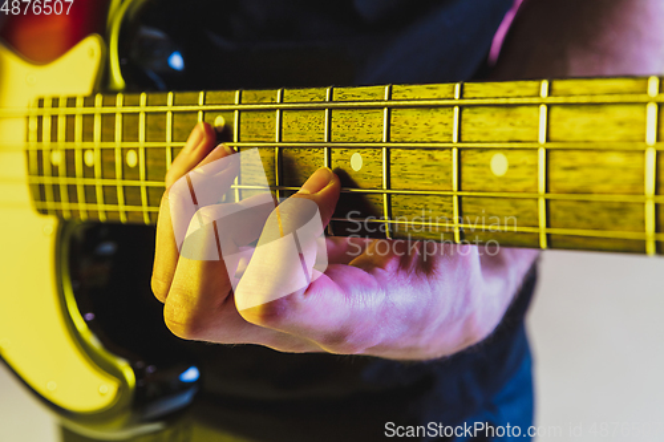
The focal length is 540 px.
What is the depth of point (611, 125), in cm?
15.1
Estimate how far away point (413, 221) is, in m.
0.182
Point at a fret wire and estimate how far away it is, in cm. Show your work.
Location: (651, 166)
Edge pixels: (650, 255), (652, 77)
Size in the image = sqrt((652 - 650)^2 + (255 - 77)^2) = 178 px
Actual size: about 4.8 cm
Depth = focal length * actual size / size in the image = 540 * 4.8 / 178 = 14.6 cm
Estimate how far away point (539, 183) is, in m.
0.161
